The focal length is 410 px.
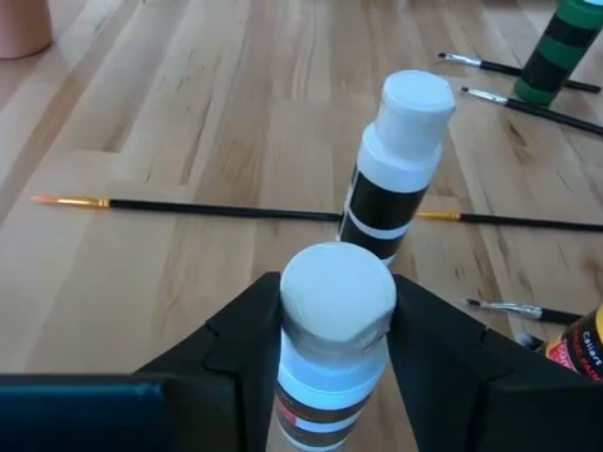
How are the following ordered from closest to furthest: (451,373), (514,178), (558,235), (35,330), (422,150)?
(451,373), (422,150), (35,330), (558,235), (514,178)

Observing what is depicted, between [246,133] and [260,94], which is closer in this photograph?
[246,133]

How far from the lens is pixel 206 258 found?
0.21 metres

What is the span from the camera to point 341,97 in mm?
313

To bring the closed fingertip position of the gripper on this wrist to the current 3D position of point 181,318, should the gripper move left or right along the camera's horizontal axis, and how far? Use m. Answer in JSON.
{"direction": "left", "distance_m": 0.065}

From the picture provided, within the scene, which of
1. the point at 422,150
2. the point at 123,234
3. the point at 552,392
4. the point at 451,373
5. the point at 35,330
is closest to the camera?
the point at 552,392

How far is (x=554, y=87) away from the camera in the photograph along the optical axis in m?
0.32

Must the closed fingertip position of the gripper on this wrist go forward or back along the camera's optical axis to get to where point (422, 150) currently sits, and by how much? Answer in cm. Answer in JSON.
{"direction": "forward", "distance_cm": 4.5}

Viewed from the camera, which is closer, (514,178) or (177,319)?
(177,319)

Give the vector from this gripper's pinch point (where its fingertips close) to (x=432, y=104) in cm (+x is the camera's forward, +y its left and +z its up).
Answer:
(3.5, -3.7, 6.3)

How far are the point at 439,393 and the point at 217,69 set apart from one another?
30.6 centimetres

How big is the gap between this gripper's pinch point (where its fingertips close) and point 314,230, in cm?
12.2

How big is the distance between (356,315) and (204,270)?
0.13 m

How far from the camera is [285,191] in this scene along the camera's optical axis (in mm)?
246

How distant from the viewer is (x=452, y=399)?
0.07 metres

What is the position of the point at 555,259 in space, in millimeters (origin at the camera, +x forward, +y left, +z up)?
(233, -146, -19)

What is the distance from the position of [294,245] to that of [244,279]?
3.4 centimetres

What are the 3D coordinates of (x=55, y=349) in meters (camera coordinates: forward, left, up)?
(0.174, 0.107, -0.054)

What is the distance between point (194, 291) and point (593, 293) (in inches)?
8.37

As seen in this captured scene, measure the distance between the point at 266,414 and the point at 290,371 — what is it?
0.071ft

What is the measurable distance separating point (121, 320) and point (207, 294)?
41mm

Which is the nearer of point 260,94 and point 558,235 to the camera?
point 558,235

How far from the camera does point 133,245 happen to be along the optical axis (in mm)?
212

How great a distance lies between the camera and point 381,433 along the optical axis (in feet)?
0.55

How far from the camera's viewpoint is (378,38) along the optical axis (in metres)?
0.38

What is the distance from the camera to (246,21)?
374 millimetres

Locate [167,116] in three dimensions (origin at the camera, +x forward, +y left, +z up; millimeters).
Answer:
(280, 92, 76)
